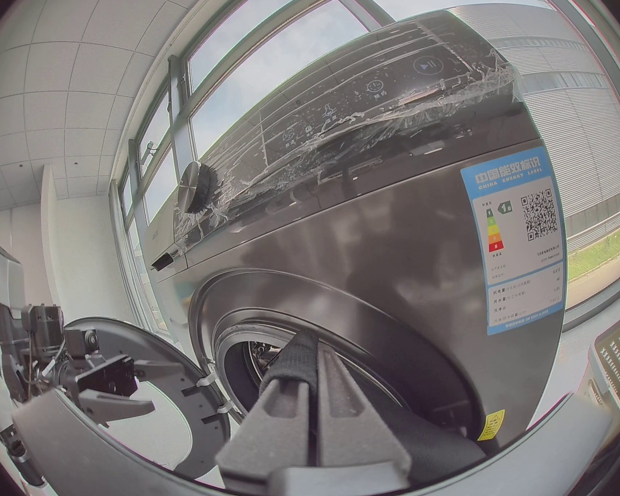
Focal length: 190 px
What's the depth to the cloth at (294, 363)?

Approximately 3 inches.

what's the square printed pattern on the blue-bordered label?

black and white QR code

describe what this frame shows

A fisheye wrist view of a gripper holding dark fabric at the opening of a dark front-load washing machine, in a bright room with large windows.

Does the surface at (376, 390) or the surface at (444, 363) sit farther from the camera?

The surface at (376, 390).

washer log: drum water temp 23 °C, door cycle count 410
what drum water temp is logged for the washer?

23 °C

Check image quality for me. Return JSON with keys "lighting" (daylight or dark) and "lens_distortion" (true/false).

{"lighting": "daylight", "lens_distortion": true}

Please report the distance between the lens and the surface at (303, 121).

Approximately 5 inches.

